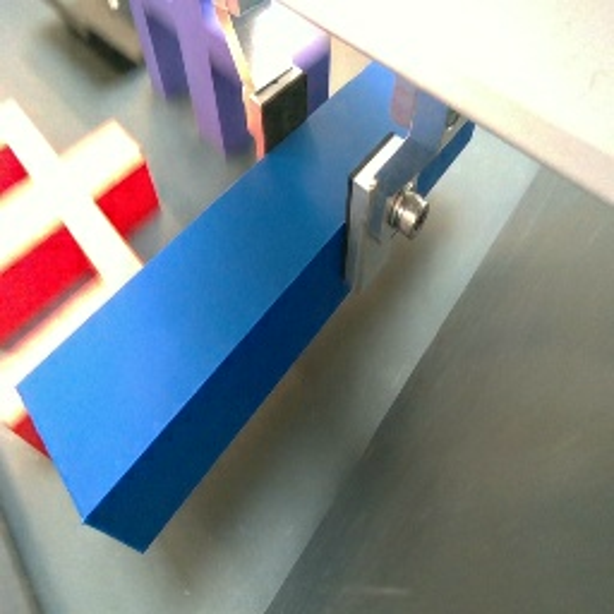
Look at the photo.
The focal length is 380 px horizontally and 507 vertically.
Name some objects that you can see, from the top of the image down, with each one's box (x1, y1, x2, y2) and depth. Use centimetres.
- purple block: [130, 0, 331, 154], 21.7 cm
- red block: [0, 163, 158, 343], 18.3 cm
- red block: [10, 413, 48, 456], 14.0 cm

